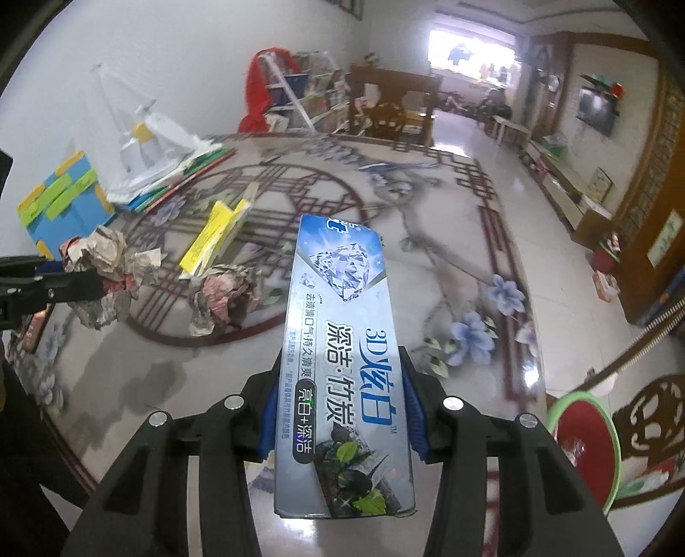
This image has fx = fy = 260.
[INFO] the point at [237, 405] camera depth: 73 mm
[INFO] camera distance difference the point at [541, 152] vs the point at [498, 410]: 2014 mm
[INFO] depth reading for the point at [478, 275]: 311 mm
[INFO] deeper of the point at [333, 79] and the point at [211, 348]: the point at [333, 79]
[INFO] camera-to-point at [314, 176] distance: 468 mm
